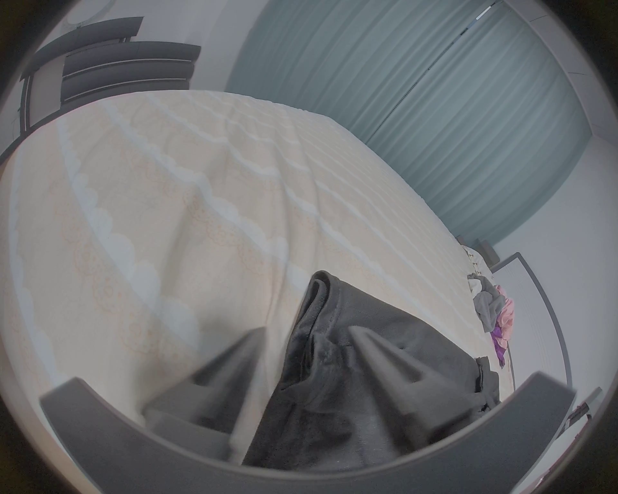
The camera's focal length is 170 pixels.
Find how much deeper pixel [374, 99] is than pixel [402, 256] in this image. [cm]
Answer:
74.2
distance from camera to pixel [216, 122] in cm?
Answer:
20.1
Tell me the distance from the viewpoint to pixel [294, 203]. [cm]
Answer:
17.4
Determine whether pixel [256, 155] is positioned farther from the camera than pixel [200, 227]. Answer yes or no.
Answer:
Yes.
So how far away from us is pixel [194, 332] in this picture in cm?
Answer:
6.9
